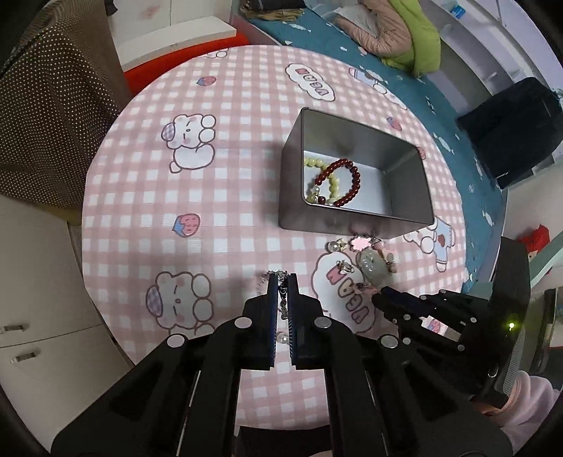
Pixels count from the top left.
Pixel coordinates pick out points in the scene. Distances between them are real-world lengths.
Operator: Kindly provide the distance between the spot at pixel (253,311) and the spot at pixel (334,269).
Robot: Around 13.7 cm.
Operator: Compute the depth of the spot at pixel (253,311) in camera coordinates.
Robot: 8.8 cm or so.
Operator: How far is the spot at pixel (236,83) to the spot at pixel (181,271)?
Robot: 24.2 cm or so.
Operator: Give an estimate of the distance between the spot at pixel (360,135) and the spot at pixel (214,115).
Robot: roughly 16.4 cm
Operator: The spot at pixel (187,283): less than 10 cm from camera?
Robot: No.
Operator: Is the spot at pixel (334,269) less than 50 cm from the camera?
Robot: Yes.
